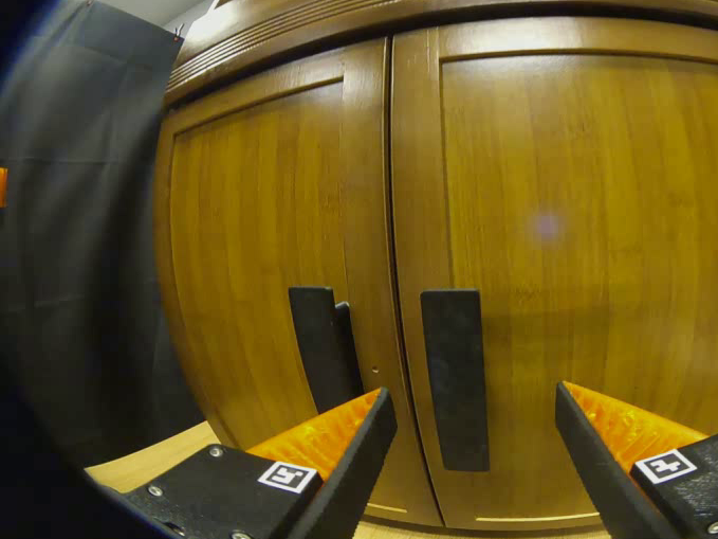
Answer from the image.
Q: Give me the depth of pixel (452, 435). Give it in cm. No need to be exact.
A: 18 cm
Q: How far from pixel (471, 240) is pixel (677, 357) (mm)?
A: 162 mm
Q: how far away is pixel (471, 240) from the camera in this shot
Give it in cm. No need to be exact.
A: 18 cm
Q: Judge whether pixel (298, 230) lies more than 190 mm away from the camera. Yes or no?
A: Yes
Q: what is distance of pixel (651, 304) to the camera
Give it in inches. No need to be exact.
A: 6 in
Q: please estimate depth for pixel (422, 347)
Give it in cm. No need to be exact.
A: 21 cm
